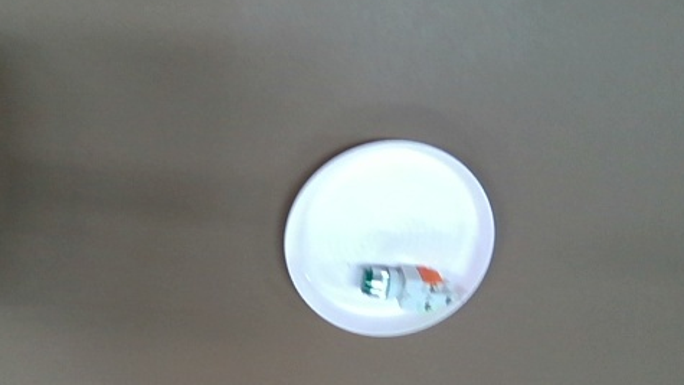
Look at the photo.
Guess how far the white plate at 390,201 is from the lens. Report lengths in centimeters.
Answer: Approximately 49.6 cm
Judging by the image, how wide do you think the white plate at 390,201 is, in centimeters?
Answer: Approximately 18.6 cm
